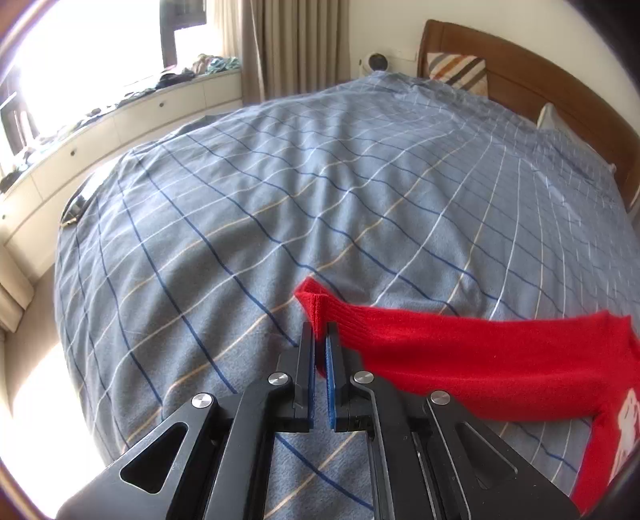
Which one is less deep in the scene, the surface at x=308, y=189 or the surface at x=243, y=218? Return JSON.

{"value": "surface at x=243, y=218"}

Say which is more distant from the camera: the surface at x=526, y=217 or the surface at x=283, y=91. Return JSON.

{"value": "surface at x=283, y=91"}

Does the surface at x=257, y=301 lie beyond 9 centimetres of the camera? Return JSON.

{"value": true}

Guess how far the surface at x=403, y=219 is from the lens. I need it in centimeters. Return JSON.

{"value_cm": 23.9}

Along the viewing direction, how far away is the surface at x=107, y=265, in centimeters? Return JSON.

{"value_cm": 18.6}

